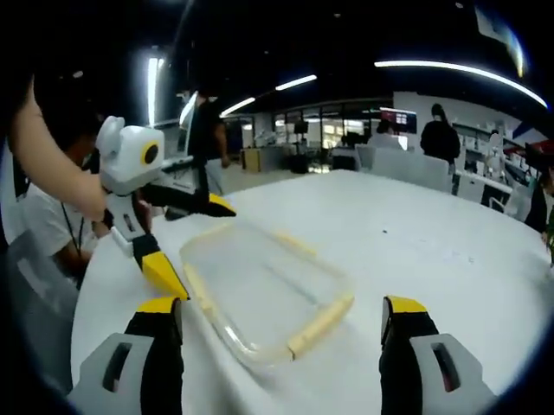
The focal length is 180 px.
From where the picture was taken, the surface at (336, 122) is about 4350mm away.
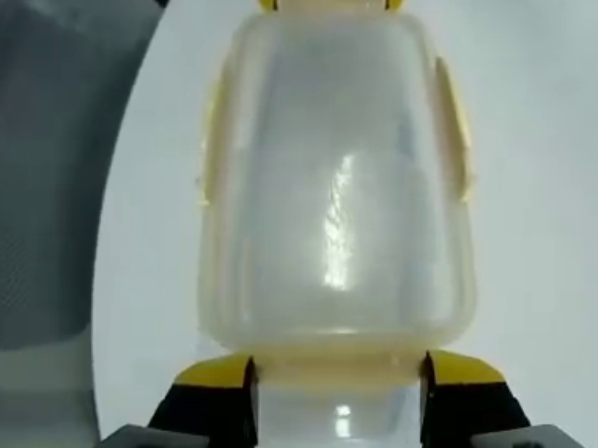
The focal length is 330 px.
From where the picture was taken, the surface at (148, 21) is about 285mm away.
